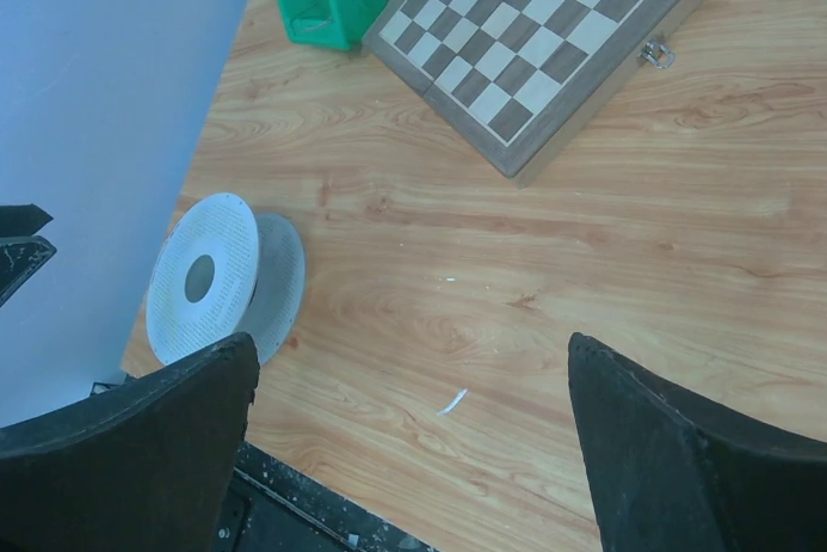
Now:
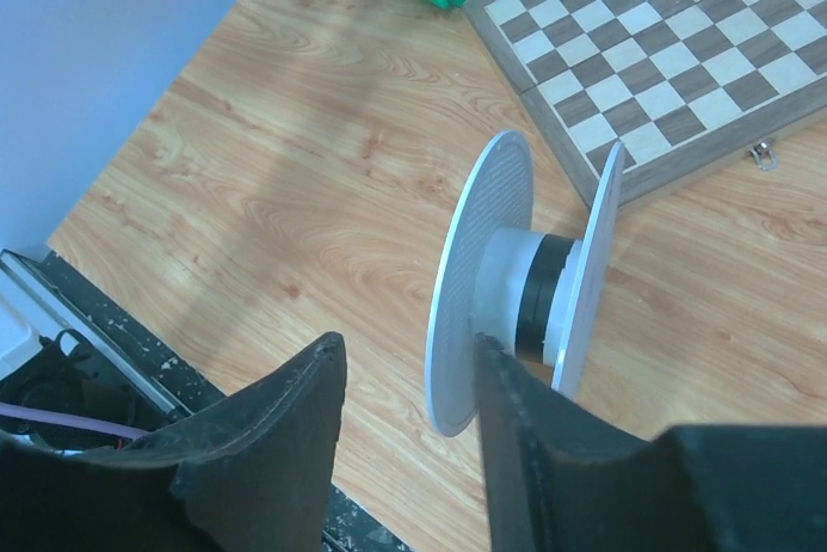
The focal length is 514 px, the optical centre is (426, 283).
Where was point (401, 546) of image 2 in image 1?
[429, 548]
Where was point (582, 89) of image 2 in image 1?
[472, 67]
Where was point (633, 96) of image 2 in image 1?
[516, 54]
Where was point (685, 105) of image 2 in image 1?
[564, 41]
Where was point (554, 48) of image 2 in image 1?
[441, 42]
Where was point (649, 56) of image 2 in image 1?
[522, 11]
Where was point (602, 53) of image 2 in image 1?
[480, 27]
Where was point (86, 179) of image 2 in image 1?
[137, 305]
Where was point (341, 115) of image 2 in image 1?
[298, 176]
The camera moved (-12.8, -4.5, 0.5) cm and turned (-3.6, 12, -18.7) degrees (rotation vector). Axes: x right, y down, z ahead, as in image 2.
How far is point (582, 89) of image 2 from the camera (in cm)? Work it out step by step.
Same point in image 1: (472, 67)
Lens distortion: small
Corrected for the turn = (472, 67) rotated by (3.6, -12, 18.7) degrees = (439, 40)
Parallax in x = 439 - 582 = -143 px
Pixels from centre = 439 - 426 = 13 px
Depth = (focal length * move right - pixels from centre * move ahead) / parallax = (514 * (-12.8) - 13 * 0.5) / (-143) = (-6579.2 - 6.5) / (-143) = -6585.7 / (-143) = 46.1 cm
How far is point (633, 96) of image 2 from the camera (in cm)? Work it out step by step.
Same point in image 1: (516, 54)
Lens distortion: small
Corrected for the turn = (516, 54) rotated by (3.6, -12, 18.7) degrees = (484, 46)
Parallax in x = 484 - 633 = -149 px
Pixels from centre = 484 - 426 = 58 px
Depth = (focal length * move right - pixels from centre * move ahead) / parallax = (514 * (-12.8) - 58 * 0.5) / (-149) = (-6579.2 - 29) / (-149) = -6608.2 / (-149) = 44.4 cm
